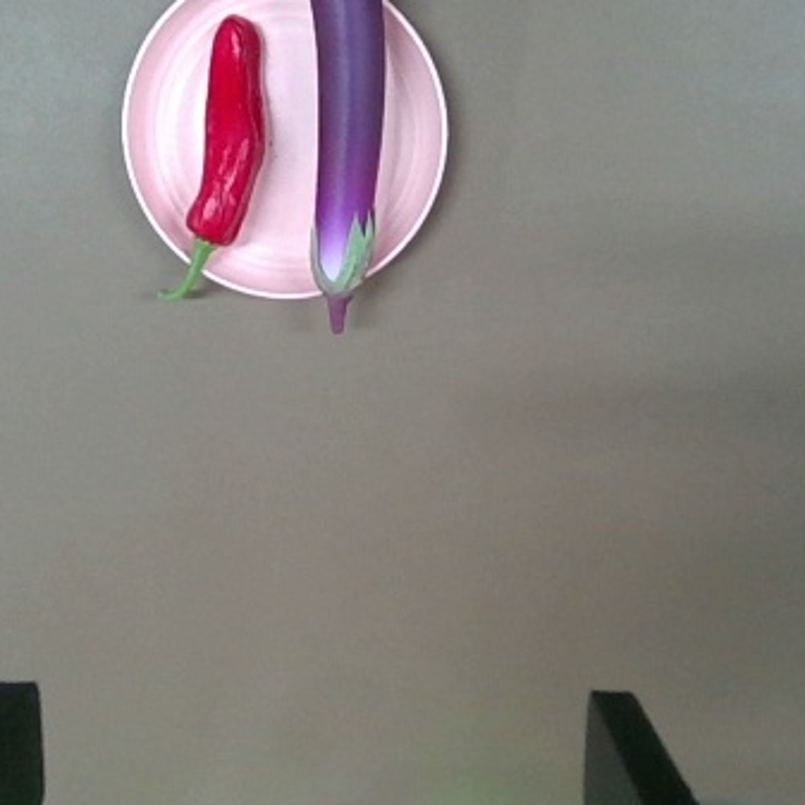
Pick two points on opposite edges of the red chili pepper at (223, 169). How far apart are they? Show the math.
Real size ≈ 14.5 cm
Opposite edges: (204, 263), (253, 25)
Apparent size = √((253 − 204)² + (263 − 25)²) = 243 px
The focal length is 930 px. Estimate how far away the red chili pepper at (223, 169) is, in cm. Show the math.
Distance = focal length × real size ÷ apparent size = 930 × 14.5 ÷ 243 = 55.5 cm
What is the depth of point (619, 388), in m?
0.621
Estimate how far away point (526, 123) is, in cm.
57.8
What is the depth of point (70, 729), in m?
0.710
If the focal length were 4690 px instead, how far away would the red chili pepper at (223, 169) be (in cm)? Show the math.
Distance = focal length × real size ÷ apparent size = 4690 × 14.5 ÷ 243 = 279.9 cm
